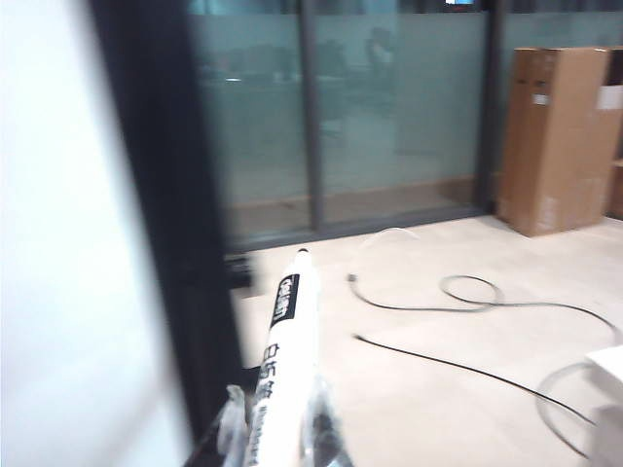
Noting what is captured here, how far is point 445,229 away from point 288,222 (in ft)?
3.291

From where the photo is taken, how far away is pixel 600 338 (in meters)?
1.669

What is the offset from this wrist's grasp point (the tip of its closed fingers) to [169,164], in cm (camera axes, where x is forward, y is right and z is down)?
(6.1, -4.3, -6.1)

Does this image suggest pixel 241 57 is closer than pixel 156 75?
No

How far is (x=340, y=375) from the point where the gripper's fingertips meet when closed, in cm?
146.4

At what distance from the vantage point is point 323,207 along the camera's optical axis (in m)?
2.541

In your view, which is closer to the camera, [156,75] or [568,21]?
[156,75]

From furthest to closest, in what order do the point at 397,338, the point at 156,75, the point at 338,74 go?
the point at 338,74
the point at 397,338
the point at 156,75

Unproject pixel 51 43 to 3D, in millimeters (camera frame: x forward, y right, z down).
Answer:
(144, -86, -61)

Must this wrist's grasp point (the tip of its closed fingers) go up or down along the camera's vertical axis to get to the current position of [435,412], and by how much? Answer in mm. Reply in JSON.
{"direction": "down", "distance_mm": 500}

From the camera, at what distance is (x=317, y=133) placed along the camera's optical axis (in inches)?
93.77

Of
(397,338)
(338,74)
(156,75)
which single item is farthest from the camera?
(338,74)

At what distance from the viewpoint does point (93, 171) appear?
162 millimetres

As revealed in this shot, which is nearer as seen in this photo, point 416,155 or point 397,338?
point 397,338

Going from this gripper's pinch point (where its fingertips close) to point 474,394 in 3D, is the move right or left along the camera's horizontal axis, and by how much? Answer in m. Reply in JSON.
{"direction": "right", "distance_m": 0.502}

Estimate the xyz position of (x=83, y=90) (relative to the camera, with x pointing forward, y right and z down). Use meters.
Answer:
(0.152, -0.080, -0.048)

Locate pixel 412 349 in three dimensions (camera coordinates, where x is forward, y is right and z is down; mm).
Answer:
(1612, 346, 428)

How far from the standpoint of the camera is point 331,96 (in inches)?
92.63

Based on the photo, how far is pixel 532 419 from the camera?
129.3 cm

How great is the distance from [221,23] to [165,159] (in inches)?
85.32

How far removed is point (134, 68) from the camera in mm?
148

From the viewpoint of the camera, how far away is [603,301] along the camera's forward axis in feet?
6.331

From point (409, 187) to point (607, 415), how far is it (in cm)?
242.3

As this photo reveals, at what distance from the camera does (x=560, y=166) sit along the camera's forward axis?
251.3 cm

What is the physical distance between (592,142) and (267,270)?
1962 mm

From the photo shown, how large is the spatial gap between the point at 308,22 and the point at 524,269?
64.10 inches

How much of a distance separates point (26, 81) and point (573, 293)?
2.248 metres
